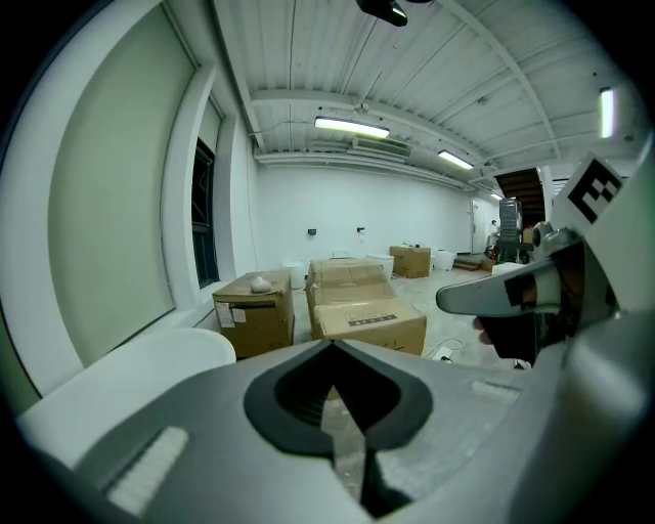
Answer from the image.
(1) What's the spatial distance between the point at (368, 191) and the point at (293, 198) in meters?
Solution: Just about 1.67 metres.
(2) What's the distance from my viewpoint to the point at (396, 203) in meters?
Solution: Roughly 3.40 metres from the viewpoint.
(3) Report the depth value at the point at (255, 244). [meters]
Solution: Approximately 2.48 metres.
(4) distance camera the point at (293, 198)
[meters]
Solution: About 2.95 metres.
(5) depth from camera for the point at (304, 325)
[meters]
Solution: About 1.47 metres.
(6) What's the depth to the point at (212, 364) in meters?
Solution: 0.38 metres, roughly.
